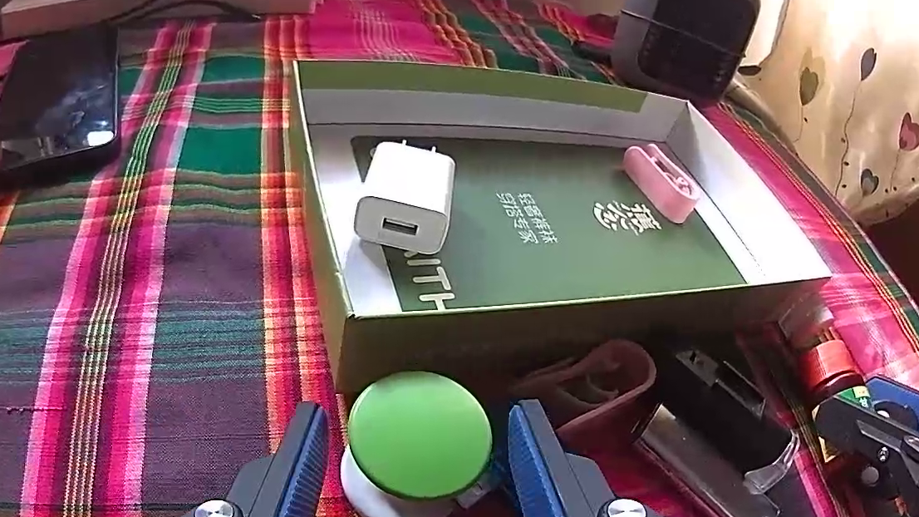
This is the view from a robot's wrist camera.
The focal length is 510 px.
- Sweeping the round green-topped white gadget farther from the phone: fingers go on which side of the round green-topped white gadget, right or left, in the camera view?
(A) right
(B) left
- B
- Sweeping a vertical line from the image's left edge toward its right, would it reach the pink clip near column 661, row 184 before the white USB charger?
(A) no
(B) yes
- A
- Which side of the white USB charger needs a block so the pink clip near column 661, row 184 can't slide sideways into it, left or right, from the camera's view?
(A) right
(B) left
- A
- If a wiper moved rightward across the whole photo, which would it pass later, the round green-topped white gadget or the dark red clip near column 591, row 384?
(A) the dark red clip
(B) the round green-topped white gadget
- A
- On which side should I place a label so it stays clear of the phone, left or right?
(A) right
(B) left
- A
